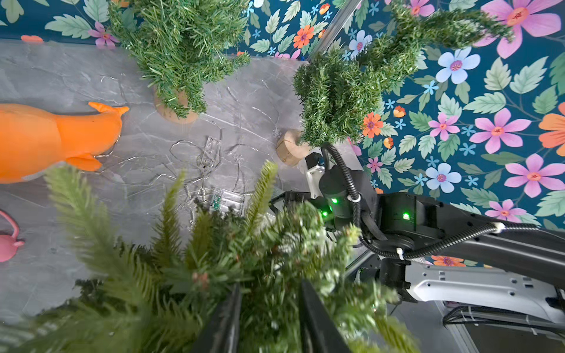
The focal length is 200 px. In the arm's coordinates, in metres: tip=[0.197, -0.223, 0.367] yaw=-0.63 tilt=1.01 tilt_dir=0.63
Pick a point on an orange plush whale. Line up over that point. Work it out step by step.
Orange plush whale: at (44, 138)
Going straight down, the gripper lands at: (193, 286)
Error right in the image ≈ -0.255 m
Error up in the image ≈ 0.189 m
Image right, in the arm's axes = (cos(yaw), sin(yaw)) = (cos(-0.63), sin(-0.63)) = (0.808, -0.589)
Image up, in the arm's axes = (-sin(yaw), cos(yaw)) = (0.589, 0.808)
Move = error right × image right + error up × image up = -0.255 × (0.808, -0.589) + 0.189 × (0.589, 0.808) = (-0.095, 0.303) m
Goal = tip + move = (0.197, -0.223) + (-0.095, 0.303) = (0.102, 0.080) m
Distance to move = √((-0.095)² + 0.303²) = 0.318 m
Lined up before moving (within 0.02 m)? 0.318 ≥ 0.02, so no
